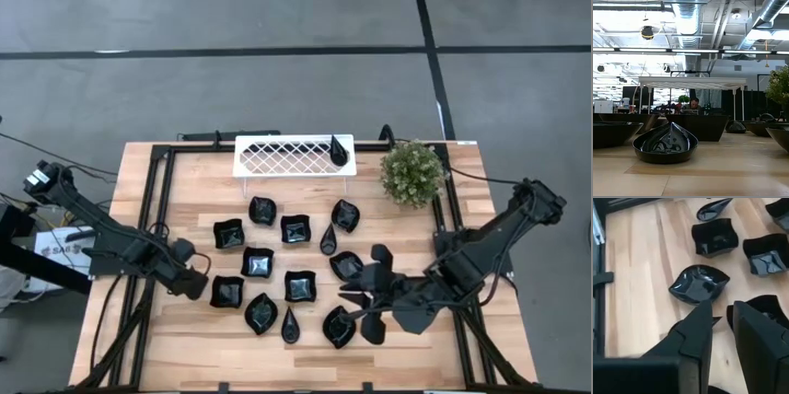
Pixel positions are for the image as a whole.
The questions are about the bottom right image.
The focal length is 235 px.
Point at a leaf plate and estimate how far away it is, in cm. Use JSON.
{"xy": [699, 283], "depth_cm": 44.1}
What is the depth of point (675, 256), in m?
0.515
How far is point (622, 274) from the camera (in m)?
0.511
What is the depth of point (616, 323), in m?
0.444
